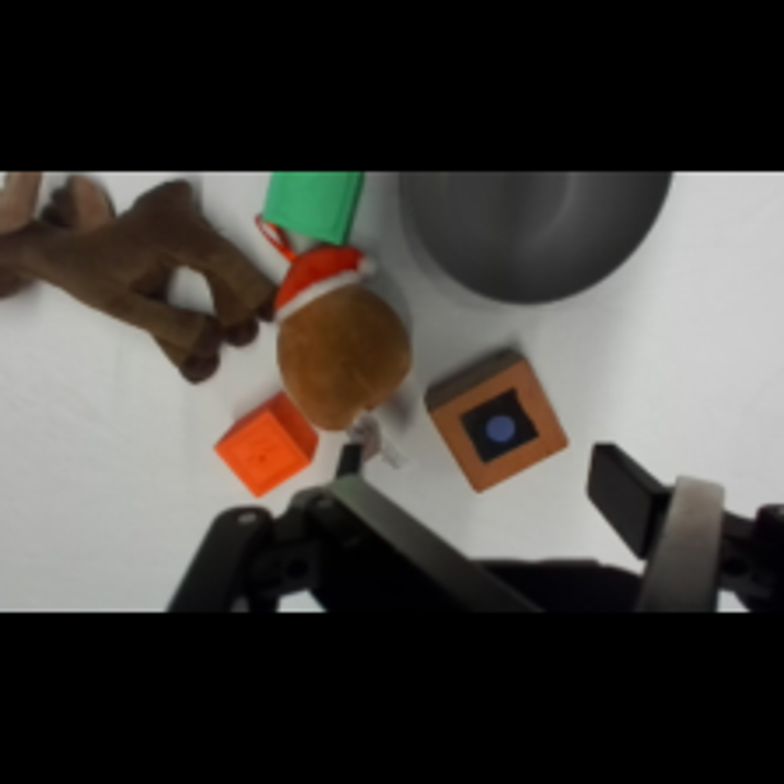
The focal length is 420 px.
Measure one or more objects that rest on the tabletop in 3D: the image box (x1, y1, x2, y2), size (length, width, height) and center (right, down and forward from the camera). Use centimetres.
brown stuffed animal: [276, 245, 413, 430], [11.6, 9.1, 8.1], [-4.2, -4.5, 32.2] cm
wooden block: [427, 350, 567, 494], [9.4, 8.9, 4.0], [8.7, 2.1, 36.5] cm

